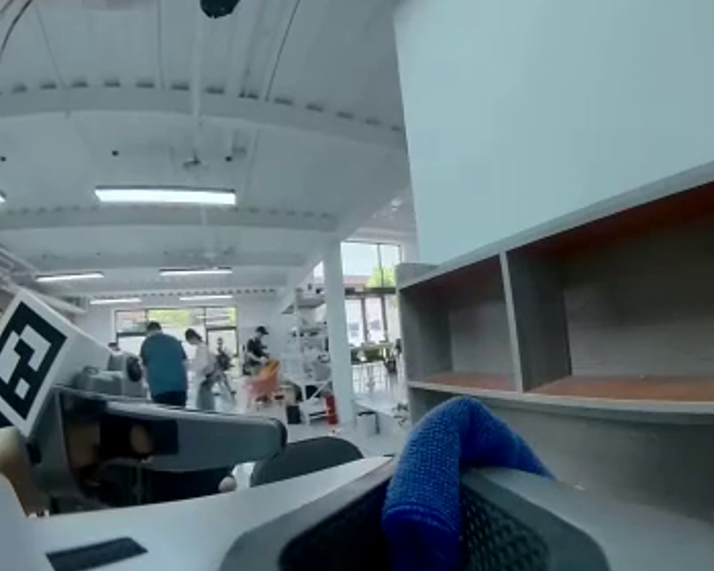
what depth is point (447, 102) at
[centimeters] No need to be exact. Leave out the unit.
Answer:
71
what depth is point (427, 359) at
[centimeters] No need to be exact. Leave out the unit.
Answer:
67
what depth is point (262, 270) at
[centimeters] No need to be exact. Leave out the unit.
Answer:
458
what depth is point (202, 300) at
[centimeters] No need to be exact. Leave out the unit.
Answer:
451
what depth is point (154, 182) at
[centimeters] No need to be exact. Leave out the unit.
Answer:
283
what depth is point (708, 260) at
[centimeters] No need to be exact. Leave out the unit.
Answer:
23
